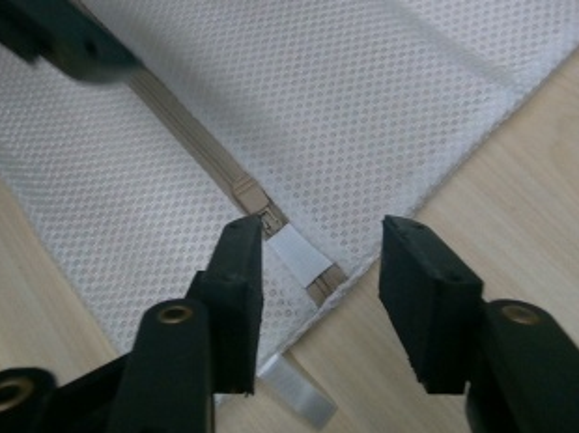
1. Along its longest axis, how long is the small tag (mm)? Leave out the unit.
30
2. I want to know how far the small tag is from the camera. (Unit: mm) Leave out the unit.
151
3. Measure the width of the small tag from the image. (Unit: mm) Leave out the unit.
12
